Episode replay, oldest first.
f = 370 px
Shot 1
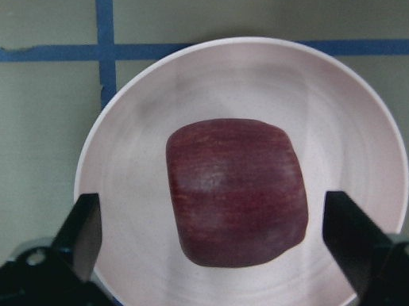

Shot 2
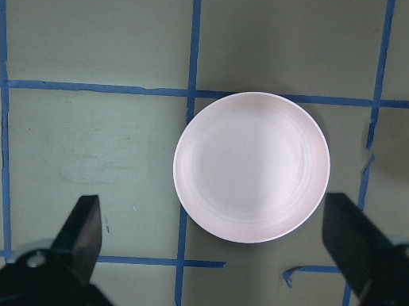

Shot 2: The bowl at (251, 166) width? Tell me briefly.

The bowl at (251, 166): about 19.9 centimeters.

